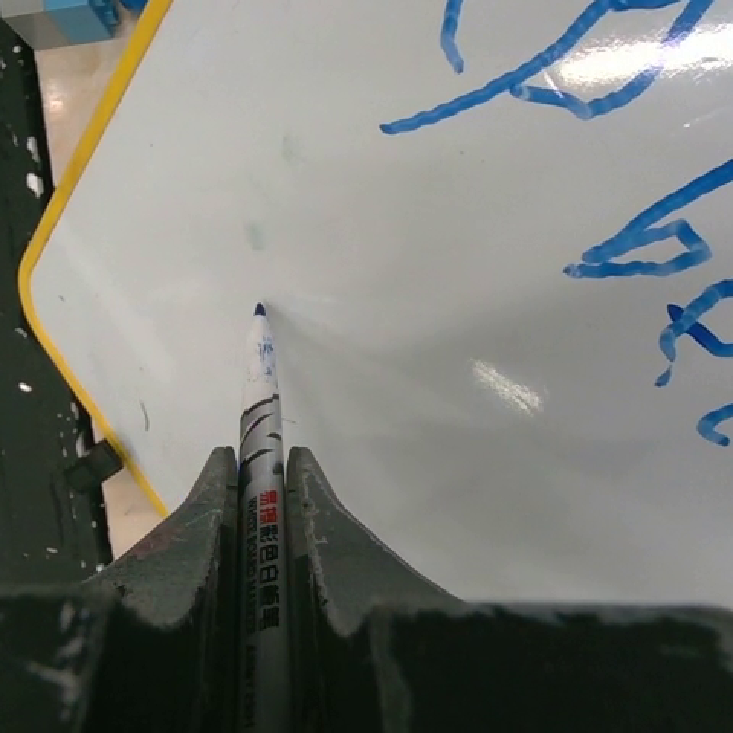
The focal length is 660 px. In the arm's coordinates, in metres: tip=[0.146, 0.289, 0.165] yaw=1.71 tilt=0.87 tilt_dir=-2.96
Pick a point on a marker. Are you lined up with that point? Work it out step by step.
Marker: at (261, 497)
Spot straight below the gripper: (295, 417)
Gap right in the picture: about 0.002 m
Gap up in the picture: about -0.001 m
Picture right, in the arm's axes = (cos(yaw), sin(yaw)) = (cos(1.71), sin(1.71)) = (-0.139, 0.990)
Picture up, in the arm's axes = (-sin(yaw), cos(yaw)) = (-0.990, -0.139)
Move = gap right * picture right + gap up * picture up = 0.002 * (-0.139, 0.990) + (-0.001) * (-0.990, -0.139) = (0.001, 0.002) m
Target = tip + move = (0.146, 0.289) + (0.001, 0.002) = (0.147, 0.291) m
Length of the move = sqrt(0.001^2 + 0.002^2) = 0.002 m
Lined up (within 0.02 m)? 0.002 < 0.02, so yes
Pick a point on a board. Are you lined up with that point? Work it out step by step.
Board: at (576, 245)
Spot straight below the gripper: (295, 417)
Gap right in the picture: about 0.066 m
Gap up in the picture: about 0.047 m
Picture right, in the arm's axes = (cos(yaw), sin(yaw)) = (cos(1.71), sin(1.71)) = (-0.139, 0.990)
Picture up, in the arm's axes = (-sin(yaw), cos(yaw)) = (-0.990, -0.139)
Move = gap right * picture right + gap up * picture up = 0.066 * (-0.139, 0.990) + 0.047 * (-0.990, -0.139) = (-0.056, 0.059) m
Target = tip + move = (0.146, 0.289) + (-0.056, 0.059) = (0.090, 0.348) m
Length of the move = sqrt((-0.056)^2 + 0.059^2) = 0.081 m
Lined up (within 0.02 m)? 0.081 >= 0.02, so no
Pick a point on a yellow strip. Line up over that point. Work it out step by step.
Yellow strip: at (60, 194)
Spot straight below the gripper: (295, 417)
Gap right in the picture: about -0.078 m
Gap up in the picture: about 0.081 m
Picture right, in the arm's axes = (cos(yaw), sin(yaw)) = (cos(1.71), sin(1.71)) = (-0.139, 0.990)
Picture up, in the arm's axes = (-sin(yaw), cos(yaw)) = (-0.990, -0.139)
Move = gap right * picture right + gap up * picture up = -0.078 * (-0.139, 0.990) + 0.081 * (-0.990, -0.139) = (-0.069, -0.088) m
Target = tip + move = (0.146, 0.289) + (-0.069, -0.088) = (0.077, 0.201) m
Length of the move = sqrt((-0.069)^2 + (-0.088)^2) = 0.112 m
Lined up before the move (within 0.02 m)? 0.112 >= 0.02, so no
